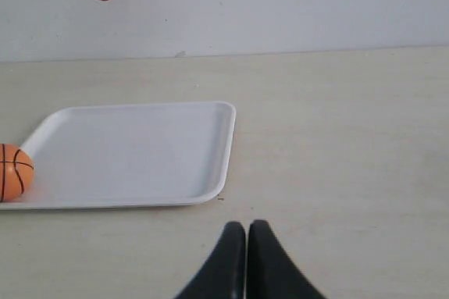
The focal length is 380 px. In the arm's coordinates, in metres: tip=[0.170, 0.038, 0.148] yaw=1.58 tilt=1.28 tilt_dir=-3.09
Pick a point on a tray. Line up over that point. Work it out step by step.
Tray: at (132, 154)
Where the gripper would land: below the image
Error right in the image ~ -0.156 m
Error up in the image ~ 0.283 m
Image right, in the arm's axes = (cos(yaw), sin(yaw)) = (cos(1.58), sin(1.58)) = (-0.009, 1.000)
Image up, in the arm's axes = (-sin(yaw), cos(yaw)) = (-1.000, -0.009)
Move = error right * image right + error up * image up = -0.156 * (-0.009, 1.000) + 0.283 * (-1.000, -0.009) = (-0.282, -0.159) m
Goal = tip + move = (0.170, 0.038) + (-0.282, -0.159) = (-0.112, -0.121) m
Distance to move = sqrt((-0.282)**2 + (-0.159)**2) = 0.324 m
Lined up to begin with (within 0.02 m)? 0.324 >= 0.02, so no
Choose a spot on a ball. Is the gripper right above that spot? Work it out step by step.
Ball: at (13, 171)
Where the gripper would land: below the image
Error right in the image ~ -0.250 m
Error up in the image ~ 0.219 m
Image right, in the arm's axes = (cos(yaw), sin(yaw)) = (cos(1.58), sin(1.58)) = (-0.009, 1.000)
Image up, in the arm's axes = (-sin(yaw), cos(yaw)) = (-1.000, -0.009)
Move = error right * image right + error up * image up = -0.250 * (-0.009, 1.000) + 0.219 * (-1.000, -0.009) = (-0.217, -0.252) m
Goal = tip + move = (0.170, 0.038) + (-0.217, -0.252) = (-0.047, -0.214) m
Distance to move = sqrt((-0.217)**2 + (-0.252)**2) = 0.333 m
Lined up (within 0.02 m)? 0.333 >= 0.02, so no
